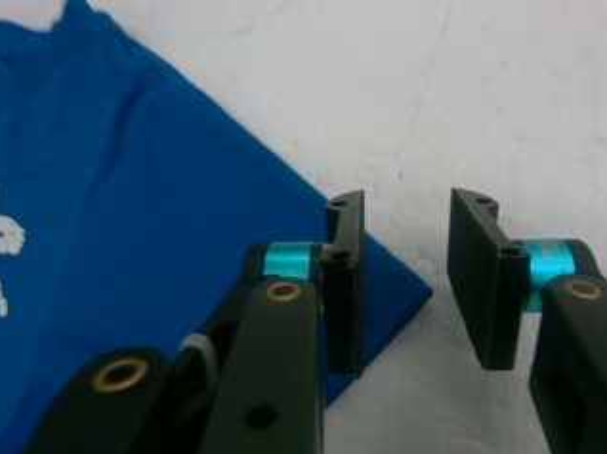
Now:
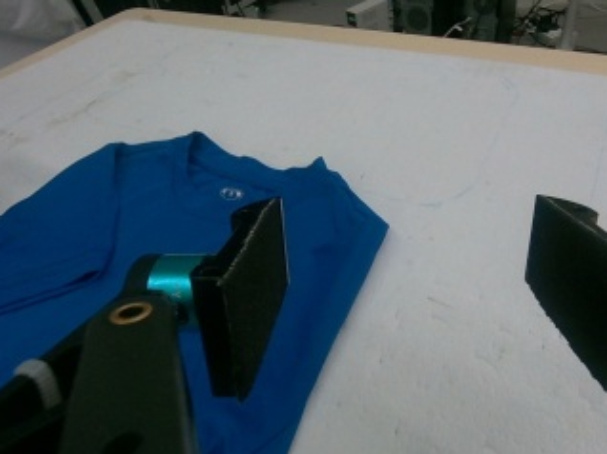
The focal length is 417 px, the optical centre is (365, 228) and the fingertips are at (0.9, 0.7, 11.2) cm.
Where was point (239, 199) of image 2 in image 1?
out of view
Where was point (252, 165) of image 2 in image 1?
[7, 31]
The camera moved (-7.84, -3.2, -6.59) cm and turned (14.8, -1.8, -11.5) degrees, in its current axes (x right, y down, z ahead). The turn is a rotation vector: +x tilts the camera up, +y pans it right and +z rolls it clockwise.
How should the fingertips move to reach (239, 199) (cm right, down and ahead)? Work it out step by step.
Same point in image 1: out of view, so can't triangulate
Depth by eye ≈ 29.1 cm
Right of the camera = (x − centre x) × depth ÷ focal length = (239 − 365) × 29.1 ÷ 417 = -8.8 cm
Down from the camera = (y − centre y) × depth ÷ focal length = (199 − 228) × 29.1 ÷ 417 = -2.0 cm
From the fingertips = (right, down, depth) − fingertips = (-8.8, -2.0, 29.1) − (0.9, 0.7, 11.2) = (-9.7, -2.7, 17.9) cm
If I closed now, would that point be between the fingertips? no
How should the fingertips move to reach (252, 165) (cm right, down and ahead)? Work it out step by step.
Same point in image 1: (7, 31)
Lens distortion: small
Corrected for the turn = (7, 31) rotated by (-14.8, 1.8, 11.5) degrees = (92, 97)
Shift in x = 92 − 252 = -160 px
Pixels from centre = 92 − 365 = -273 px
Depth = (focal length × move right − pixels from centre × move ahead) ÷ shift = (417 × (-7.84) − (-273) × (-6.59)) ÷ (-160) = (-3269.28 − 1799.07) ÷ (-160) = -5068.35 ÷ (-160) = 31.7 cm
Right of the camera = (x − centre x) × depth ÷ focal length = (252 − 365) × 31.7 ÷ 417 = -8.6 cm
Down from the camera = (y − centre y) × depth ÷ focal length = (165 − 228) × 31.7 ÷ 417 = -4.8 cm
From the fingertips = (right, down, depth) − fingertips = (-8.6, -4.8, 31.7) − (0.9, 0.7, 11.2) = (-9.5, -5.5, 20.5) cm
If I closed now, would that point be between the fingertips? no
